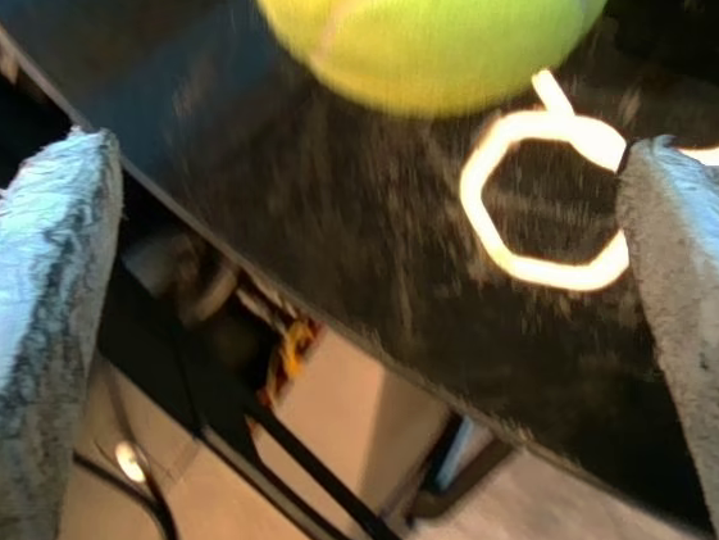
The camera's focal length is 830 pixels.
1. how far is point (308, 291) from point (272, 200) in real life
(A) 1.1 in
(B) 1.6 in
A
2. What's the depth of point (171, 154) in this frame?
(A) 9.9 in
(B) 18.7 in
A
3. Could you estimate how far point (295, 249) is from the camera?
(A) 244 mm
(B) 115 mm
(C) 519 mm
A
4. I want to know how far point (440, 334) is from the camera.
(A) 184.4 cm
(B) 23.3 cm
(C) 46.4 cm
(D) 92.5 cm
B
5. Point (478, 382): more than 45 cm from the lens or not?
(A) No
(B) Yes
A
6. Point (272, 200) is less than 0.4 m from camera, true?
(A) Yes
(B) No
A
